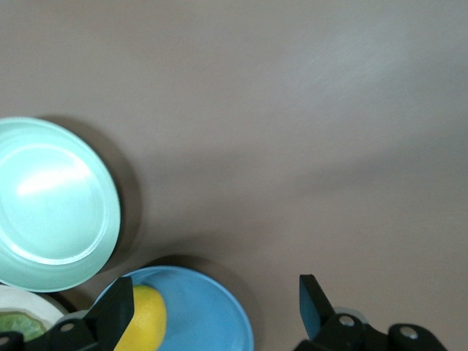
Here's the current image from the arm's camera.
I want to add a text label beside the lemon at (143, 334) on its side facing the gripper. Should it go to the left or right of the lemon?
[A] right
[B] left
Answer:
A
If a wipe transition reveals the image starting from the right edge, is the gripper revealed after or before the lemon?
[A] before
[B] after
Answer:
A
